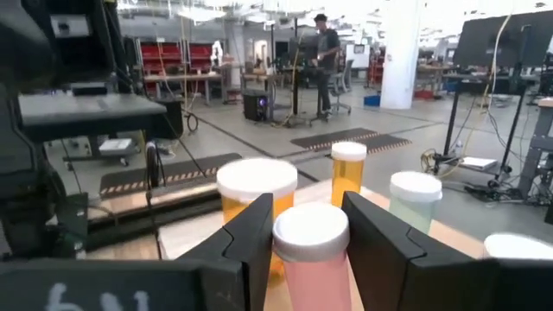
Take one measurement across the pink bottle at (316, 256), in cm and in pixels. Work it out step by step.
Actual size ≈ 2.2 cm
Edge pixels: (281, 258), (347, 256)
Size in pixels = sqrt((347 - 281)^2 + (258 - 256)^2) = 66 px
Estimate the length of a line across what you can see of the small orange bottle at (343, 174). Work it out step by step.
Actual size ≈ 2.4 cm
Edge pixels: (332, 174), (362, 174)
Size in pixels = 362 - 332 = 30 px
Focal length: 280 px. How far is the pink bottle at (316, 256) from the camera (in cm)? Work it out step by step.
Distance from the camera = focal length * actual size / size in pixels = 280 * 2.2 / 66 = 9.3 cm
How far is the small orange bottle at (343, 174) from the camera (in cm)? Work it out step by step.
Distance from the camera = focal length * actual size / size in pixels = 280 * 2.4 / 30 = 22.4 cm
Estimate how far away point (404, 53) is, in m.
5.027
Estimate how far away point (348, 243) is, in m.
0.094
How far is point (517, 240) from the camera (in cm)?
10.3
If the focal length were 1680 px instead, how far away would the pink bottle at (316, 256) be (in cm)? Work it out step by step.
Distance from the camera = focal length * actual size / size in pixels = 1680 * 2.2 / 66 = 56.0 cm
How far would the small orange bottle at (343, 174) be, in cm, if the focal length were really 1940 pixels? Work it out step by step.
Distance from the camera = focal length * actual size / size in pixels = 1940 * 2.4 / 30 = 155.2 cm
